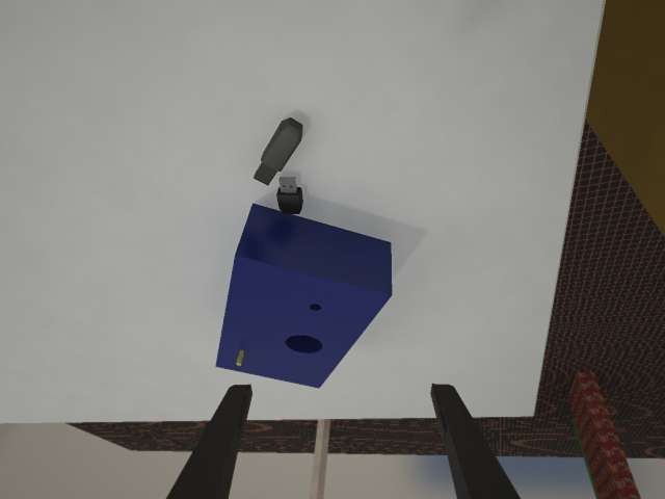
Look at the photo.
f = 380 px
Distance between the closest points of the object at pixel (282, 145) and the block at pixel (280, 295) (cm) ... 3.3 centimeters
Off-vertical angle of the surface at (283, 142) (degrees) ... 90°
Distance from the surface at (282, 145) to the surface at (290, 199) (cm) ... 4.9 centimeters
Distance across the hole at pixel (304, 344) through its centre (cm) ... 3.6 centimeters
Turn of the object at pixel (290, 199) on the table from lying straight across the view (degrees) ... 88°
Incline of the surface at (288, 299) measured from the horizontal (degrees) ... 0°
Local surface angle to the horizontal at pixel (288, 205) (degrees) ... 2°
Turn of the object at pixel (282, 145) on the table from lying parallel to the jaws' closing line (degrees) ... 57°
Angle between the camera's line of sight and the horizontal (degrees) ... 41°
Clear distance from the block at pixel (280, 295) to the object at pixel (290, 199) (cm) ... 0.7 centimeters
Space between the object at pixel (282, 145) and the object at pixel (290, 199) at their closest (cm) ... 0.4 centimeters
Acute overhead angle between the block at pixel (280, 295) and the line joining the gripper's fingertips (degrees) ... 72°
